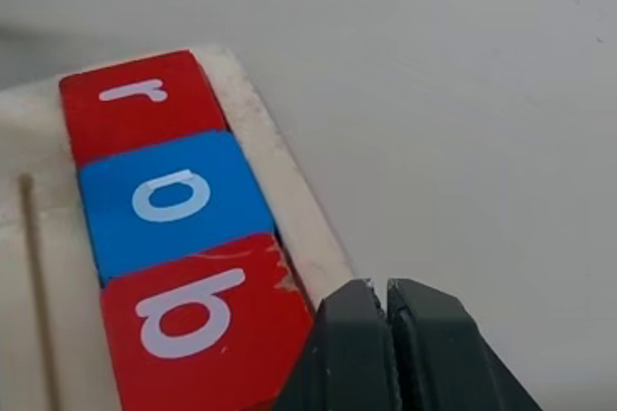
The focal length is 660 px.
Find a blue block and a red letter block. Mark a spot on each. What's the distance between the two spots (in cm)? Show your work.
Blue block: at (183, 197), depth ≈ 12.3 cm
Red letter block: at (210, 326), depth ≈ 10.3 cm
Difference across the image ≈ 2.3 cm
Depth difference = 12.3 − 10.3 = 2.0 cm
Distance = √(difference across the image² + depth difference²) = √(2.3² + 2.0²) = 3.0 cm
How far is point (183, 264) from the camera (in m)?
0.112
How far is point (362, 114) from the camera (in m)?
0.154
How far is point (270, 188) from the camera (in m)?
0.135
